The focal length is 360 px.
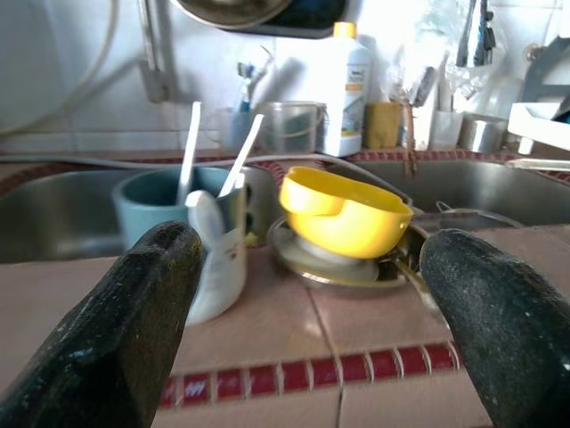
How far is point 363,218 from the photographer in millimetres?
250

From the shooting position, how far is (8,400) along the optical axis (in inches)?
1.96

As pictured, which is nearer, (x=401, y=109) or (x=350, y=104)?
(x=350, y=104)

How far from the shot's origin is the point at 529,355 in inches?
2.46

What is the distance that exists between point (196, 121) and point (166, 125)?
1.433 ft

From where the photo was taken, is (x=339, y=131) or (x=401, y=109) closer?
(x=339, y=131)

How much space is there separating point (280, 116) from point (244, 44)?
0.164m

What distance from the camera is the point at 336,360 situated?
0.735ft

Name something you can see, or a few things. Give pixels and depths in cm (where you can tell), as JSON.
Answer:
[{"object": "bowl", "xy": [346, 214], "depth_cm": 24.9}, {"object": "cup", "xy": [178, 214]}]

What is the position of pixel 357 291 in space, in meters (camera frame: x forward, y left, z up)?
(0.262, -0.051, -0.058)

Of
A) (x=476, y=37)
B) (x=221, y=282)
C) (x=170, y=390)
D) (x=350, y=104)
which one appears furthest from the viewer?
(x=350, y=104)

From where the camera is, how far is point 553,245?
365 mm

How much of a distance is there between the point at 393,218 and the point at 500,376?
0.625 feet

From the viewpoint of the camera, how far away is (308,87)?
27.22 inches

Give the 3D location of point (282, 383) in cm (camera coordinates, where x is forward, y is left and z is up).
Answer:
(21.1, 0.3, -10.2)

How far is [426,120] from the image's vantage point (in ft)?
2.289

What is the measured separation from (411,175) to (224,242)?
22.30 inches

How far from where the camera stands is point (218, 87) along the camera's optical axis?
66.1cm
